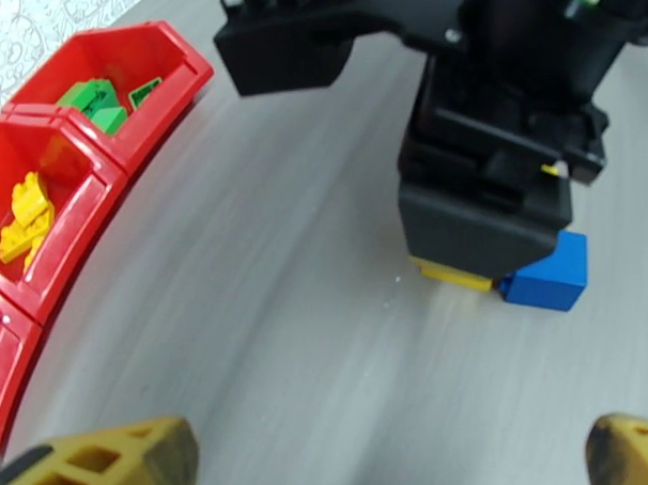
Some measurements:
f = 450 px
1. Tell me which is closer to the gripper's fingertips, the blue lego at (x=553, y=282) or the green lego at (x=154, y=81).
The blue lego.
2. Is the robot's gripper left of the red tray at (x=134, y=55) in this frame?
No.
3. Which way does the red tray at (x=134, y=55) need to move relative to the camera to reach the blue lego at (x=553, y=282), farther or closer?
Closer.
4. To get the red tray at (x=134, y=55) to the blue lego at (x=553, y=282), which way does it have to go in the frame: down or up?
Down.
